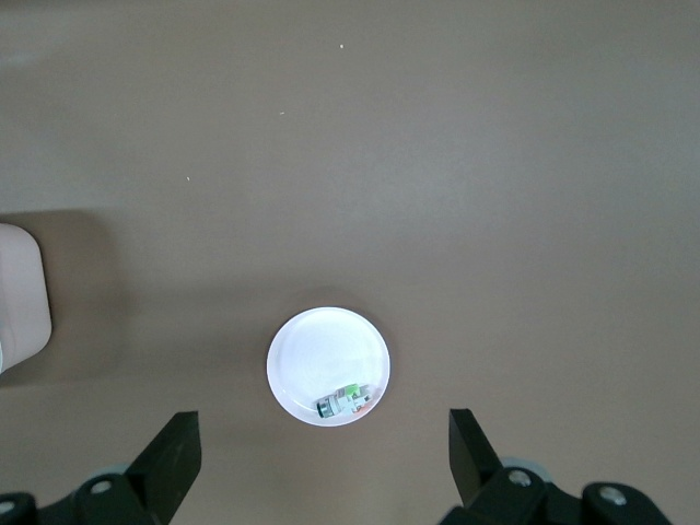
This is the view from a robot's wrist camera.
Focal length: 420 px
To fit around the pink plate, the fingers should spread 18 cm.
